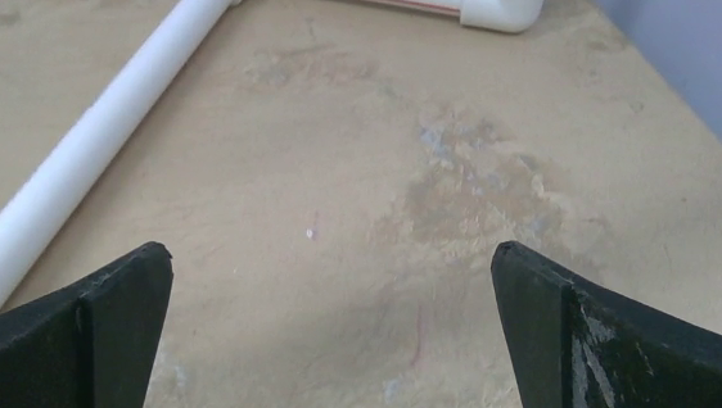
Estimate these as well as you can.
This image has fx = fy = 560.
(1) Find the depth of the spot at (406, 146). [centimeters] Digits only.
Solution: 30.6
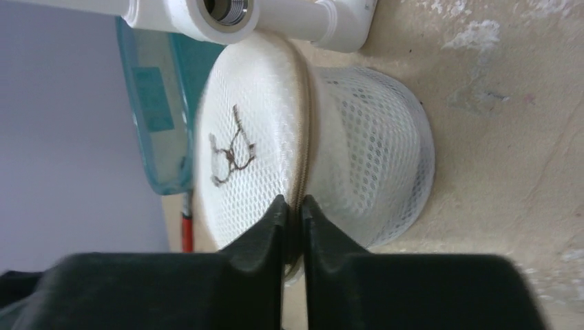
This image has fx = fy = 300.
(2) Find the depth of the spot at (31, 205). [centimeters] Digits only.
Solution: 64.0
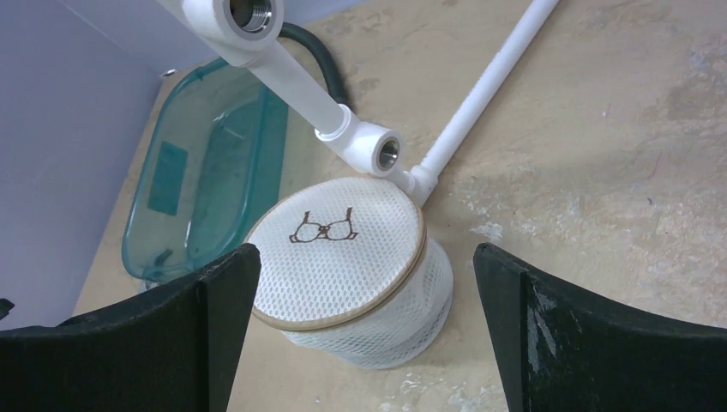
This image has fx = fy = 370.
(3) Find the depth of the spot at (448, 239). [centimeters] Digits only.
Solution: 39.8
